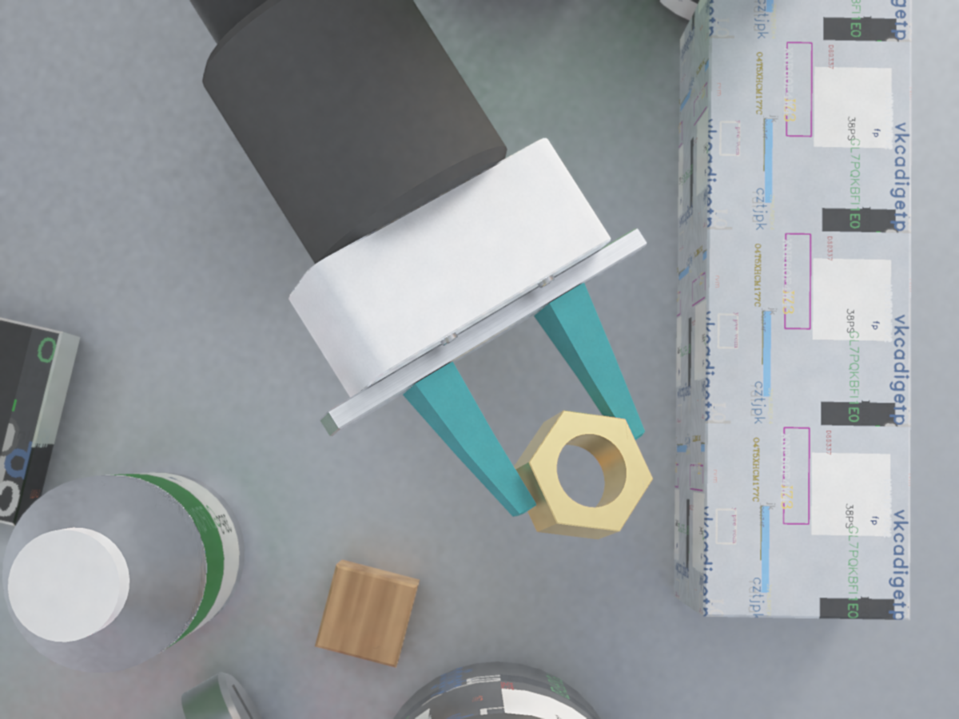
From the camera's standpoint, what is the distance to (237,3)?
1.495 feet

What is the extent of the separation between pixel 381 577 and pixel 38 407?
0.131 metres

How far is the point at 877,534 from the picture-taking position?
0.518 meters

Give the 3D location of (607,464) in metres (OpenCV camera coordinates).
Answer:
(0.037, 0.030, 0.474)

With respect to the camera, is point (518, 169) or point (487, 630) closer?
point (518, 169)

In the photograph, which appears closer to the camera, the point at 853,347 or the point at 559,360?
the point at 853,347

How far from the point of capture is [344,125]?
0.441 meters

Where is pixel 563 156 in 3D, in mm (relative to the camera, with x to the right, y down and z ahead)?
(30, -73, 600)

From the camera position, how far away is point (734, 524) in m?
0.517

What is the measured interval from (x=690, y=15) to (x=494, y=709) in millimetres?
262

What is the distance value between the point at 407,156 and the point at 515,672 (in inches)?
7.92

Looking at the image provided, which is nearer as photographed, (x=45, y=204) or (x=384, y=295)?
(x=384, y=295)

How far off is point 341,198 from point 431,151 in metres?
0.027

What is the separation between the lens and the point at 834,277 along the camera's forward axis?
52.2 centimetres

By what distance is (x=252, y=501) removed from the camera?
1.943 feet

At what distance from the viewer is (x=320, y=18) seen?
17.43 inches

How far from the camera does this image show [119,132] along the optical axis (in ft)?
1.968
